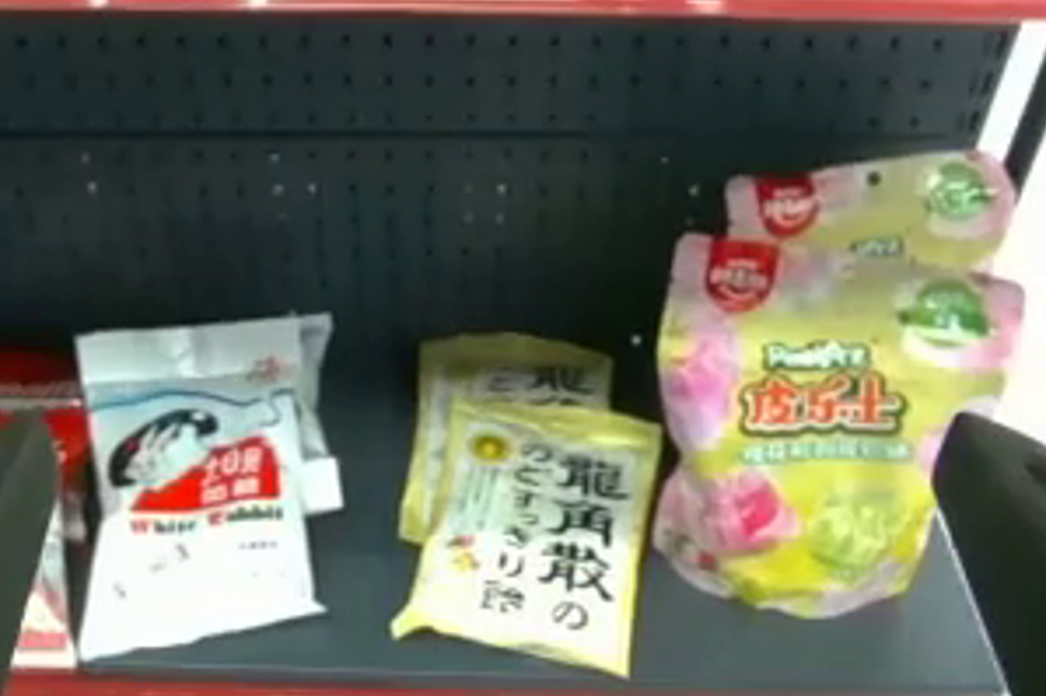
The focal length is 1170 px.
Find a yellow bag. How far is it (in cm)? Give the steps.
Position in the image: (526, 578)
Opposite edges: (437, 512), (641, 547)
Apparent size = √((641 − 437)² + (547 − 512)²) = 207 px
True size ≈ 12.1 cm
Distance = focal length × true size ÷ apparent size = 1170 × 12.1 ÷ 207 = 68.4 cm
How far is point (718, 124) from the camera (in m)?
0.72
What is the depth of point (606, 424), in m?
0.76
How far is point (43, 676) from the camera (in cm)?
64.2
